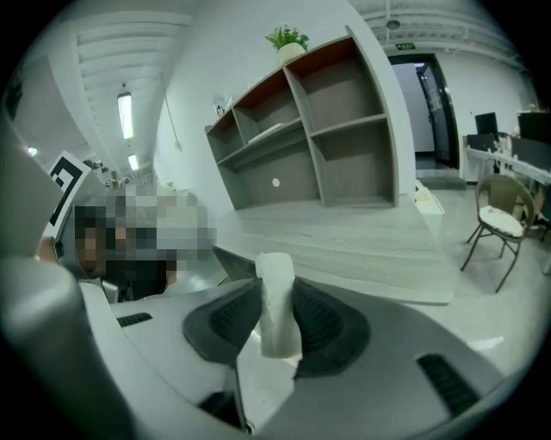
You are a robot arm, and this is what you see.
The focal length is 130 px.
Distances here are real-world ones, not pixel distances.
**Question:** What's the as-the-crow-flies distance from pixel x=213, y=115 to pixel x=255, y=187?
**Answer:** 23.6 inches

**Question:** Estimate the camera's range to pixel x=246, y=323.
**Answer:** 3.3 inches

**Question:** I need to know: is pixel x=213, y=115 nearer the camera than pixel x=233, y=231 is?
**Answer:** no

